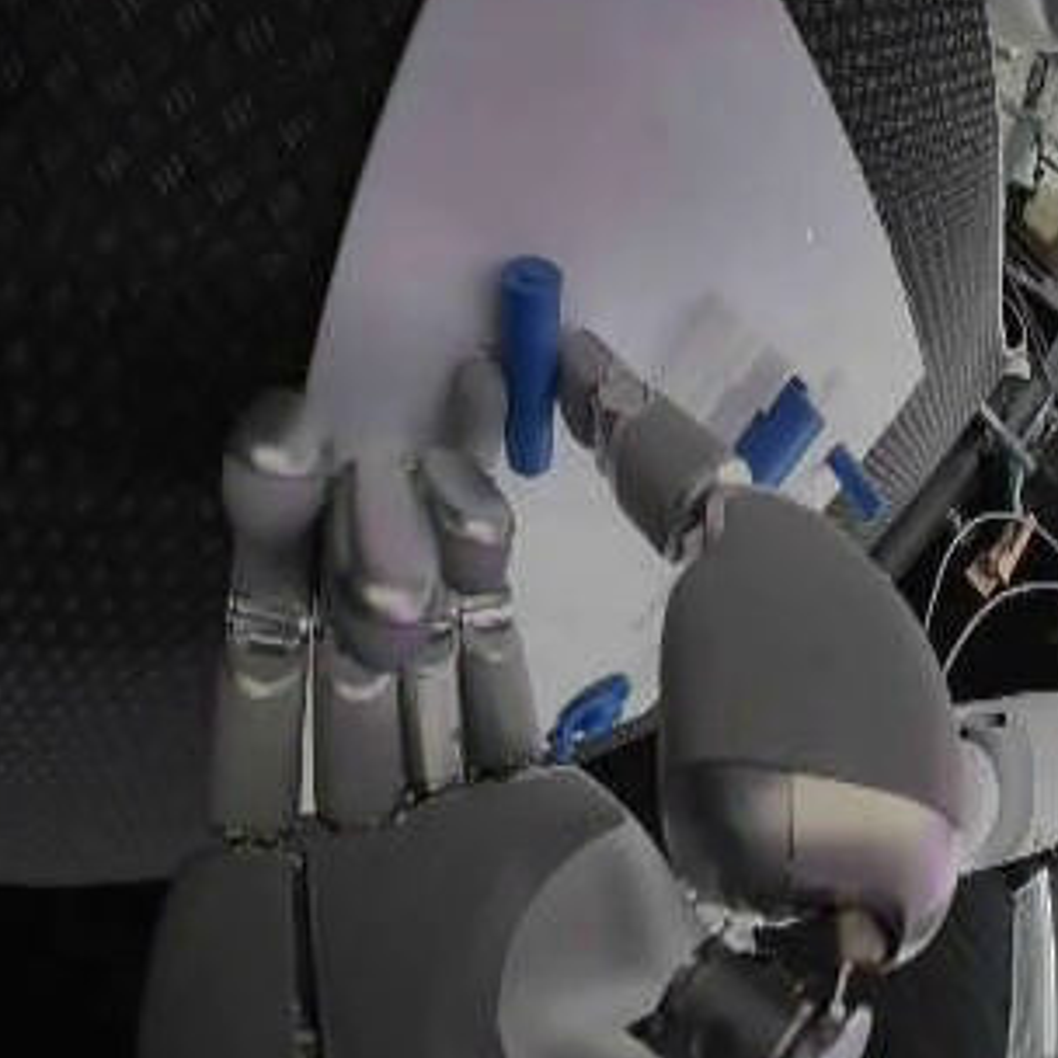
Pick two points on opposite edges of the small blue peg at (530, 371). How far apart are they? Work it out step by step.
Real span ≈ 5.5 cm
Edge pixels: (530, 255), (530, 478)
Span in the image = 478 − 255 = 223 px
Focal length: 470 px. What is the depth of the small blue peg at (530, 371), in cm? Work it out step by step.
Depth = focal length × real span / span in the image = 470 × 5.5 / 223 = 11.6 cm
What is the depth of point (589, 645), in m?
0.277
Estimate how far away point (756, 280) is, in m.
0.146
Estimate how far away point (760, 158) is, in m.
0.116
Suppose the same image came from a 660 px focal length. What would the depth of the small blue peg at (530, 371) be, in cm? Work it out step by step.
Depth = focal length × real span / span in the image = 660 × 5.5 / 223 = 16.3 cm
